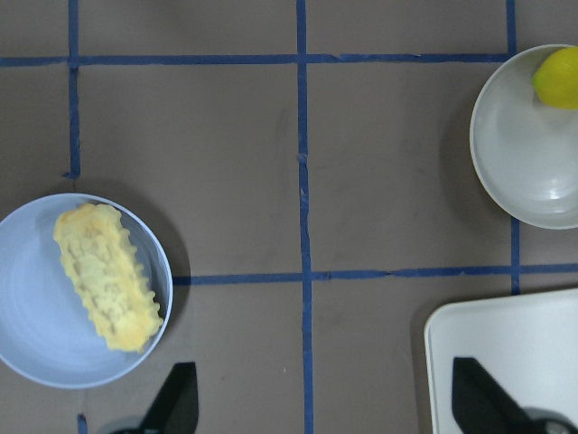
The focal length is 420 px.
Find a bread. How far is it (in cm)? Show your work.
Location: (99, 262)
Edges: (77, 208), (140, 351)
Apparent size = sqrt((140 - 77)**2 + (351 - 208)**2) = 156 px
True size ~ 15.6 cm
Depth = focal length * true size / apparent size = 420 * 15.6 / 156 = 42.0 cm
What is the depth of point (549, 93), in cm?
44.4
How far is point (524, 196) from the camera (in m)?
0.470
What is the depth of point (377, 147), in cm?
46.3
